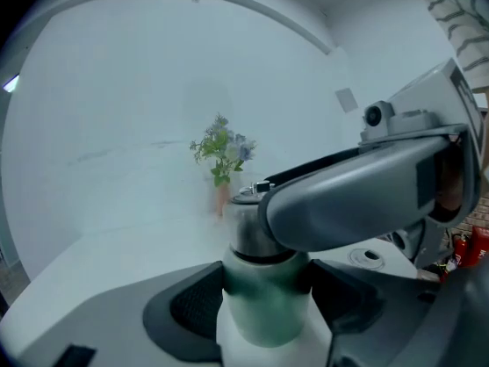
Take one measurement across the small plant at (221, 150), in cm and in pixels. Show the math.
Real span ≈ 15.3 cm
Edges: (205, 135), (242, 170)
Span in the image = √((242 − 205)² + (170 − 135)²) = 51 px
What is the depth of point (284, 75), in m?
0.641
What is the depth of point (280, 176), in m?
0.113
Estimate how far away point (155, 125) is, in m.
0.370
